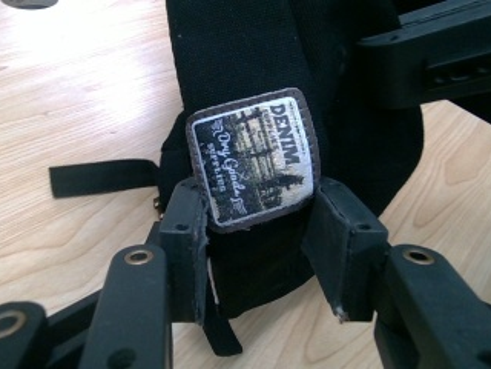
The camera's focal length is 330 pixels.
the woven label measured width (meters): 0.03
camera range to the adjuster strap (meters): 0.19
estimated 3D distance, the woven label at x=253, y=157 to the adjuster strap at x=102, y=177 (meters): 0.14
